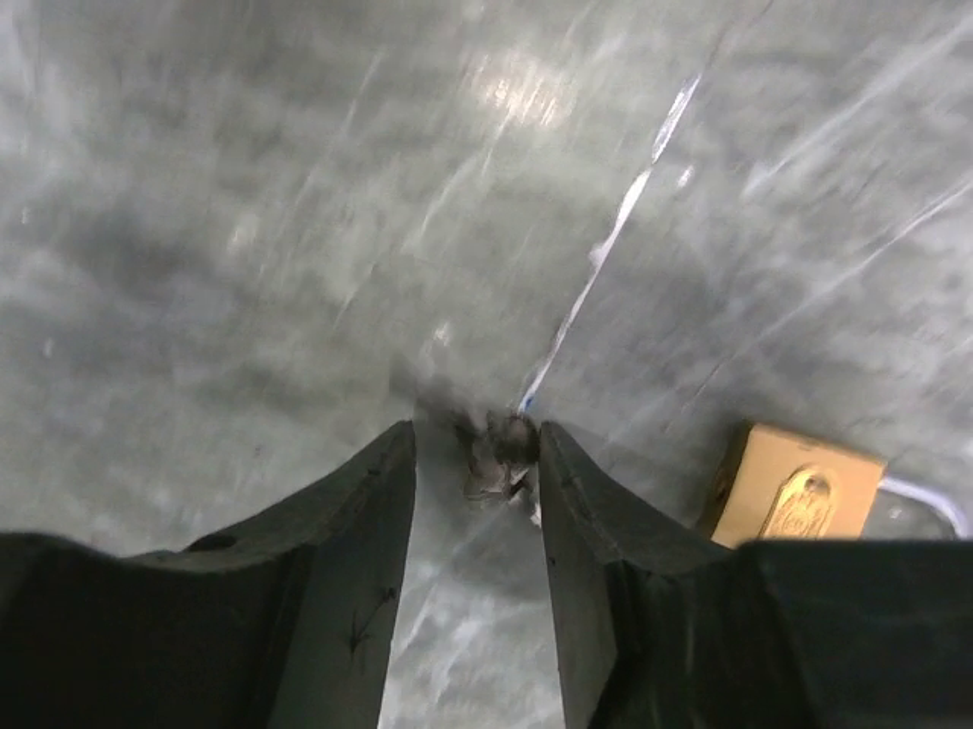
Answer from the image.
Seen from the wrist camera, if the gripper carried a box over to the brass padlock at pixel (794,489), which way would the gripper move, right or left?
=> Right
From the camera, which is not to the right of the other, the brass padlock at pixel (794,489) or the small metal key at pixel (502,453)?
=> The small metal key
